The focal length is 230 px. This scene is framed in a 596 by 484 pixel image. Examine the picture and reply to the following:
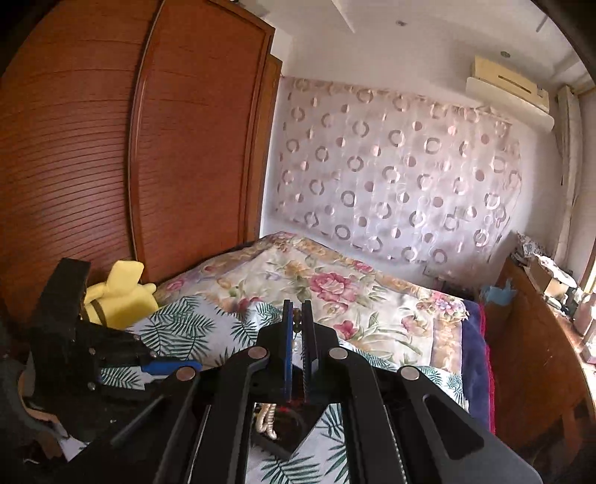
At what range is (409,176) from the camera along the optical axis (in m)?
1.697

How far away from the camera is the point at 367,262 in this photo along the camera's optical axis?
211.6 centimetres

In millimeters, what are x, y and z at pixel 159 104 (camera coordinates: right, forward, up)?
(-547, 652, 584)

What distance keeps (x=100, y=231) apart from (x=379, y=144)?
2.012m

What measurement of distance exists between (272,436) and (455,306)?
1.275 metres

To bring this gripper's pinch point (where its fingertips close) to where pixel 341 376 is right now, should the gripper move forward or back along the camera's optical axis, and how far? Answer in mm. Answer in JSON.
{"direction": "back", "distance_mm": 55}

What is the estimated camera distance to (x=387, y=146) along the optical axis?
1.700m

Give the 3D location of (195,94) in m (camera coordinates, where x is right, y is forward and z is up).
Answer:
(-0.455, 0.774, 0.699)

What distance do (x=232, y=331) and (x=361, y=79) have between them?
7.141 feet

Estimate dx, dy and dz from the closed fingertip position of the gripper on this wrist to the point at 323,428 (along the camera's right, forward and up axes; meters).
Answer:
(0.039, 0.141, -0.234)

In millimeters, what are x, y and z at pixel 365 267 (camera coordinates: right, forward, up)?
(424, 1384, -103)

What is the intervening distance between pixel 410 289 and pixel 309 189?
4.503 ft

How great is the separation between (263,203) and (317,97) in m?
1.275

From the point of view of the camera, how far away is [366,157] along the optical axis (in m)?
1.821

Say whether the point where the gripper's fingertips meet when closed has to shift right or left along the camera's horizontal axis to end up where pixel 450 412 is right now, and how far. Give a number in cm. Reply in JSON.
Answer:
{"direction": "right", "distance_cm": 4.8}

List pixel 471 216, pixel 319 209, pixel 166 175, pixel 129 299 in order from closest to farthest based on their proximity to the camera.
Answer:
1. pixel 129 299
2. pixel 166 175
3. pixel 471 216
4. pixel 319 209

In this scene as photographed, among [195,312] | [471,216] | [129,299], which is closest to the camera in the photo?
[195,312]

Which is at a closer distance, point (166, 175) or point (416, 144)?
point (166, 175)

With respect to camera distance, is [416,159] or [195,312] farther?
[416,159]

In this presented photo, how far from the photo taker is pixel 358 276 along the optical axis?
1.299m

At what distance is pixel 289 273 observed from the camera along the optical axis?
1210 millimetres

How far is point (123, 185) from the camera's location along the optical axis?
2.269 ft

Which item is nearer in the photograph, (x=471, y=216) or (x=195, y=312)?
(x=195, y=312)

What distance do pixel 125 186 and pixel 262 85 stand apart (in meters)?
0.940

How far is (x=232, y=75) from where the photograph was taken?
0.888m

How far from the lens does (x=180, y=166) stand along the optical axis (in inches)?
35.18

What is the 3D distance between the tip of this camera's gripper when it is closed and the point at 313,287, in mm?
1010
